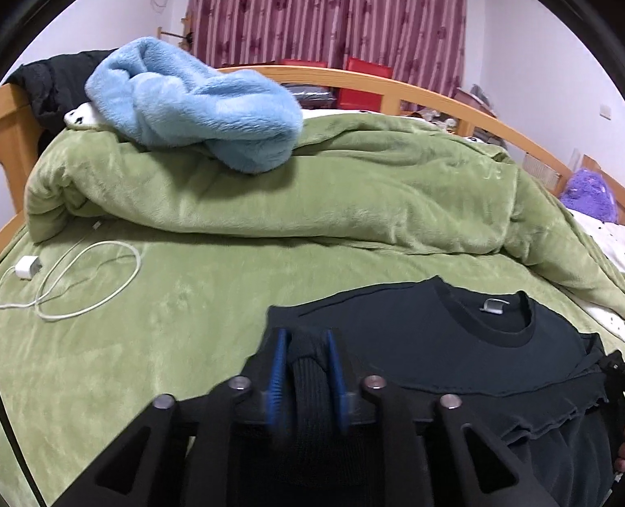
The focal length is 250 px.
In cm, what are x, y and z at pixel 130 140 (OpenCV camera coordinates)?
(-26.6, -17.5, 27.2)

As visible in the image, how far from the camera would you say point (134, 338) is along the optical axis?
18.2 cm

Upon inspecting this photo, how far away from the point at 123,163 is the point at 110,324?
209 millimetres

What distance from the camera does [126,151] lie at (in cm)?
25.6

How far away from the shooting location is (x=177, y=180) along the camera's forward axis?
0.281 metres

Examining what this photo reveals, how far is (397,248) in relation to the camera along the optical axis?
328 millimetres

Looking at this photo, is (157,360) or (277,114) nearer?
(157,360)

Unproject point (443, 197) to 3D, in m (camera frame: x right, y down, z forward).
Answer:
(0.207, -0.091, 0.353)

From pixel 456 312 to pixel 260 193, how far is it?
10.56 inches

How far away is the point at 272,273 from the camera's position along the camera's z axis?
0.276m

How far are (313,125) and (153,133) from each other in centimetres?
24.1

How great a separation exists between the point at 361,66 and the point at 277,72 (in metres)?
1.300

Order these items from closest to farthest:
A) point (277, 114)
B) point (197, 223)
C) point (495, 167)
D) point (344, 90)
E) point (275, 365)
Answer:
point (275, 365) < point (277, 114) < point (197, 223) < point (495, 167) < point (344, 90)

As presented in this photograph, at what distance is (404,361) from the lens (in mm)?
190

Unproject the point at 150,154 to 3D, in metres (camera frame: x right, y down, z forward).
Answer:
(-0.220, -0.142, 0.273)

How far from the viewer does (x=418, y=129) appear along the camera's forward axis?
0.404 meters

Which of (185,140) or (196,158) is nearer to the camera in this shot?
(185,140)

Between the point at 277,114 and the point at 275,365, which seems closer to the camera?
the point at 275,365

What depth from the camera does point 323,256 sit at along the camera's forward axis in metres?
0.308

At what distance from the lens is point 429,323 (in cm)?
21.9

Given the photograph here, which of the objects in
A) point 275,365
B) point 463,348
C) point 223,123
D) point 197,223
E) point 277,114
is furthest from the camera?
point 197,223

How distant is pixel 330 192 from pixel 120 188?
0.914ft

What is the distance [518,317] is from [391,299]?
19.6cm
